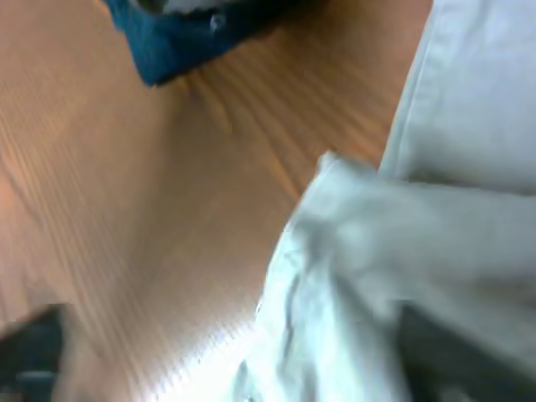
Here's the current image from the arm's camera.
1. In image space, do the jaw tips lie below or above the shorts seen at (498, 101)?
below
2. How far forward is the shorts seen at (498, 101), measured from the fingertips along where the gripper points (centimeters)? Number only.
13.8
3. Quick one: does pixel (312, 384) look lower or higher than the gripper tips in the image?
lower
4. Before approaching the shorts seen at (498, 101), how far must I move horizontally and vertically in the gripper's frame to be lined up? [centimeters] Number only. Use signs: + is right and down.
15.4, -3.7
